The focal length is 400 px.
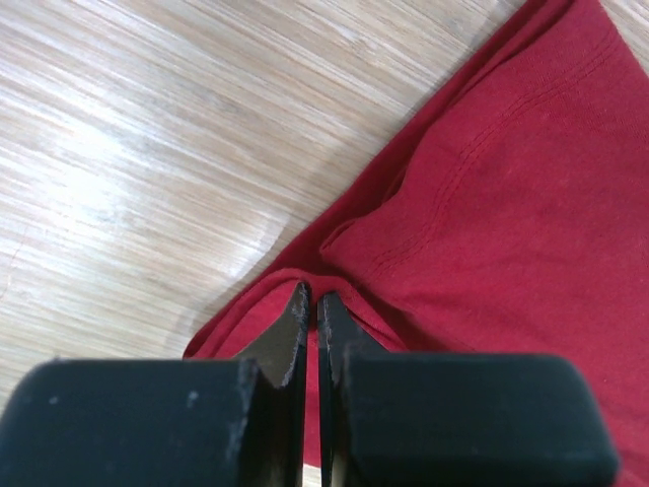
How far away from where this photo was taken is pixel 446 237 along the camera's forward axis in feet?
0.549

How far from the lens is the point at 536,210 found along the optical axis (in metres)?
0.170

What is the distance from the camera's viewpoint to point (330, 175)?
6.39 inches

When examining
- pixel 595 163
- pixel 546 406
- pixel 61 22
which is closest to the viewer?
pixel 546 406

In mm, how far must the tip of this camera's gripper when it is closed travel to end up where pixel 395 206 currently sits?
48

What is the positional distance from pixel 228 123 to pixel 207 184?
0.087ft

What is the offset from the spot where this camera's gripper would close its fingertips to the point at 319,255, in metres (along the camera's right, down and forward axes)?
(0.001, -0.014, 0.024)

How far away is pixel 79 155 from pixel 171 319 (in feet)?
0.271

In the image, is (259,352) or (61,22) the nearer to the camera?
(259,352)

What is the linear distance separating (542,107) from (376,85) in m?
0.064

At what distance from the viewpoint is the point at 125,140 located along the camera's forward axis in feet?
0.496

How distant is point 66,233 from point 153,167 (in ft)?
0.165

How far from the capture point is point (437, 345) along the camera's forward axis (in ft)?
0.632

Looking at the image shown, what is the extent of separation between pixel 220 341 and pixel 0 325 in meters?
0.105

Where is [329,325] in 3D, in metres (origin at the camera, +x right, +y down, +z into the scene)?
(0.001, 0.021, 0.103)

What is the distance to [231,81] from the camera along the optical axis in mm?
144

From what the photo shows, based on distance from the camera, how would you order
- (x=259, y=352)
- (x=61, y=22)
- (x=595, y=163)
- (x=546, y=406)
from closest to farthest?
(x=546, y=406)
(x=259, y=352)
(x=61, y=22)
(x=595, y=163)

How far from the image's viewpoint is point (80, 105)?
144 millimetres

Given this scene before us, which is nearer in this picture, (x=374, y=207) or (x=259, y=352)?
(x=259, y=352)

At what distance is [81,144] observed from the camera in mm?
151

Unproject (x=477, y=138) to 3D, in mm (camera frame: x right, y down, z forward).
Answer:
(58, -41, 153)

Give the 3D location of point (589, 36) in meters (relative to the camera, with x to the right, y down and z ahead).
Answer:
(0.092, -0.073, 0.137)

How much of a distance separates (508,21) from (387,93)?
48 millimetres

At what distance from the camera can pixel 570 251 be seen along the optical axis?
18.1 centimetres

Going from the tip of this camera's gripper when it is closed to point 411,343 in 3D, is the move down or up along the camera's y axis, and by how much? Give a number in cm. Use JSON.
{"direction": "down", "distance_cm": 2.8}

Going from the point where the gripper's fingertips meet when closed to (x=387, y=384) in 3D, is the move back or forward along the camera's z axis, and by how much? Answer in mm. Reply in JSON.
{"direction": "back", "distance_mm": 117}

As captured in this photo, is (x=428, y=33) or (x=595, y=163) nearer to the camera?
(x=428, y=33)
